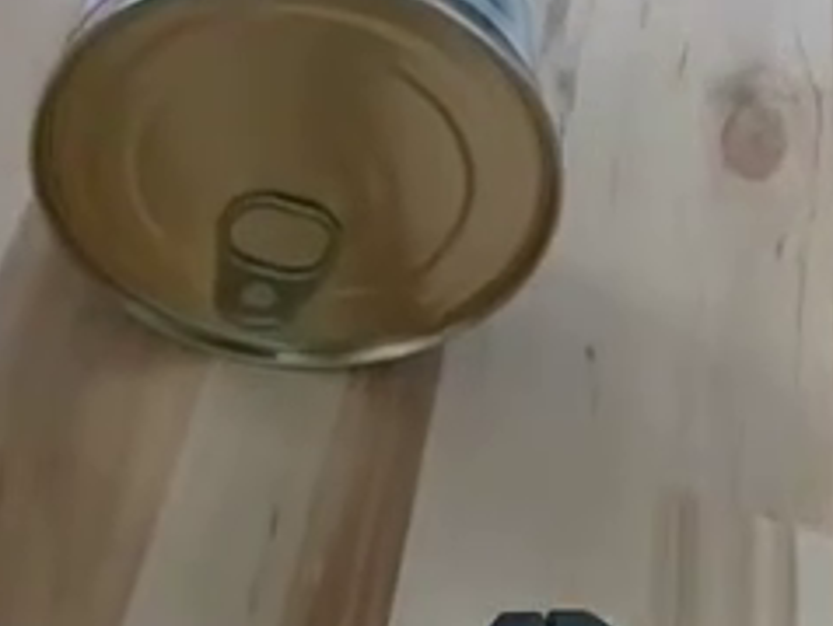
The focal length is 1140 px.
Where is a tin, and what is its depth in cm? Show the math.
Location: (292, 127)
Opposite edges: (89, 10), (558, 211)
Size in pixels = sqrt((558 - 89)^2 + (211 - 10)^2) = 510 px
Actual size: about 7.9 cm
Distance from the camera = focal length * actual size / size in pixels = 1140 * 7.9 / 510 = 17.7 cm
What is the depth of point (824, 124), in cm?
29.5
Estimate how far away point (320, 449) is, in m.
0.217
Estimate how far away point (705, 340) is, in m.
0.252
